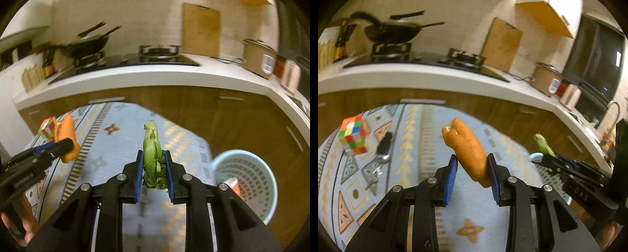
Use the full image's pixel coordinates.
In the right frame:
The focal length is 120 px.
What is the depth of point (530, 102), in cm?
51.7
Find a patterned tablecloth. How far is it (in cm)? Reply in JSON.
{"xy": [422, 135], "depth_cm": 25.0}
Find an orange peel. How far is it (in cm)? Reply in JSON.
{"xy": [466, 149], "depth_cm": 10.9}
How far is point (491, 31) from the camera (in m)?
0.688
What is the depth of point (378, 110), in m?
0.258
